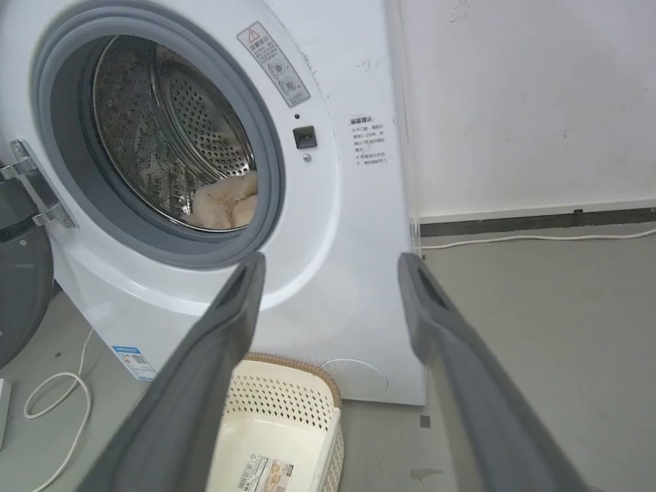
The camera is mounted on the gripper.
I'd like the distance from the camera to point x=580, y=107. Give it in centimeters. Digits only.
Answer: 72
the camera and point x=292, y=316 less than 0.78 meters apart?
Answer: yes
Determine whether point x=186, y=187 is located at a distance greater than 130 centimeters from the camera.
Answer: no
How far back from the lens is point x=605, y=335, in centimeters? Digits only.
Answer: 61
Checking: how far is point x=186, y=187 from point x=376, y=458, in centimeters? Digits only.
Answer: 59
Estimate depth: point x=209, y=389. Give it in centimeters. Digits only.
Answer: 7
